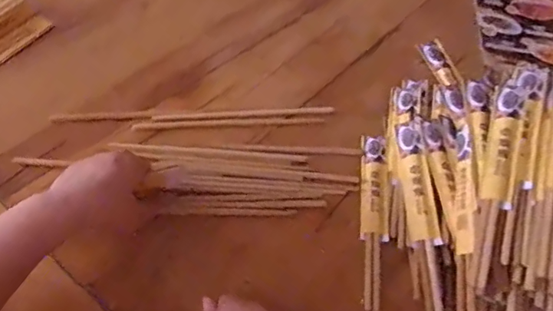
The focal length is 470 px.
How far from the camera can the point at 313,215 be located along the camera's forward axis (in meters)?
0.56

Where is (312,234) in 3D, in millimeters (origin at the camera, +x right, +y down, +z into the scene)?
(38, 89, 539)

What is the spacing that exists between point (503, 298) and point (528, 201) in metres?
0.10

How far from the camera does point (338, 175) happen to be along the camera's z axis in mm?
607

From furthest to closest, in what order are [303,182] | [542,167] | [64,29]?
[64,29] → [303,182] → [542,167]

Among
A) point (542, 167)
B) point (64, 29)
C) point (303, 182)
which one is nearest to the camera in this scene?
point (542, 167)

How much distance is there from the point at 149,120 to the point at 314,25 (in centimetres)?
34.9

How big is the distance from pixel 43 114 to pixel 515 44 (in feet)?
2.42

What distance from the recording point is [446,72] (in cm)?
65.9

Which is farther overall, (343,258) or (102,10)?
(102,10)

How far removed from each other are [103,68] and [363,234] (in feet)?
1.33

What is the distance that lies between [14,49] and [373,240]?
1.744 ft

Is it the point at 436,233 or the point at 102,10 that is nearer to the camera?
the point at 436,233

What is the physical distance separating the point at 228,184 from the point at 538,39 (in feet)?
2.01

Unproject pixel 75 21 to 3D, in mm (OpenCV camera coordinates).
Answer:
(-300, -200, 688)

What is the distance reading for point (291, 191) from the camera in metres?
0.58

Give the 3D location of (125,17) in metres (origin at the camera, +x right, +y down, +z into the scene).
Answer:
(-0.236, -0.213, 0.730)

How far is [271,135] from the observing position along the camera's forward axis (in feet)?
2.04

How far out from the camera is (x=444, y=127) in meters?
0.61

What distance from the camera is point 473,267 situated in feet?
1.57

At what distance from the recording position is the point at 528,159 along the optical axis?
531mm

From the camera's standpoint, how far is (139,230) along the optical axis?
1.574 feet

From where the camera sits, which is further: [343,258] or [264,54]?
[264,54]
